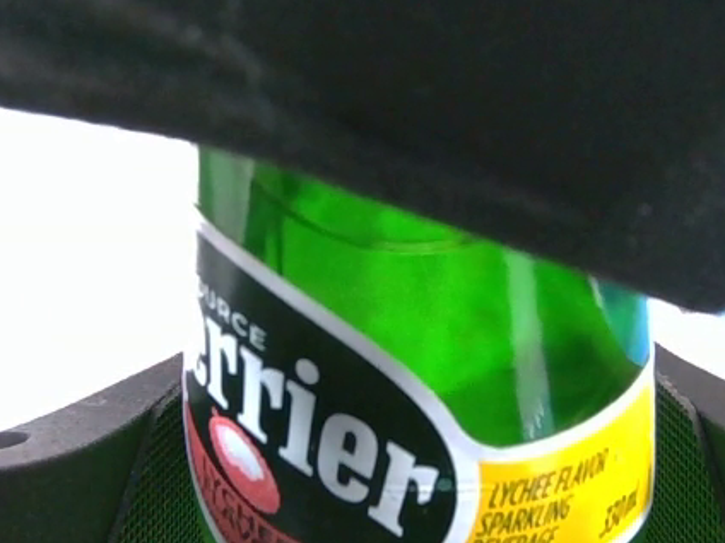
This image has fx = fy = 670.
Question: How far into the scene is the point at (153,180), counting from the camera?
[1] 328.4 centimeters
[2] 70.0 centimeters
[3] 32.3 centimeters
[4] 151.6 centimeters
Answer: 3

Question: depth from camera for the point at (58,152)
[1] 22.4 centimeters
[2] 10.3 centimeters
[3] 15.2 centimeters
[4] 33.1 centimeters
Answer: 4

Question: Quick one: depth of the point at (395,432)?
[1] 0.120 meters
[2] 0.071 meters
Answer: 2

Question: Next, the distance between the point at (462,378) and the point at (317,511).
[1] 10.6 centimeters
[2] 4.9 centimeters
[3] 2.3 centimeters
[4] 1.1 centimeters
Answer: 3

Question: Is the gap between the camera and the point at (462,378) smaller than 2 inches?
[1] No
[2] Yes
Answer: 1

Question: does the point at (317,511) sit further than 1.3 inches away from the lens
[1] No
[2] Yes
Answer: 2

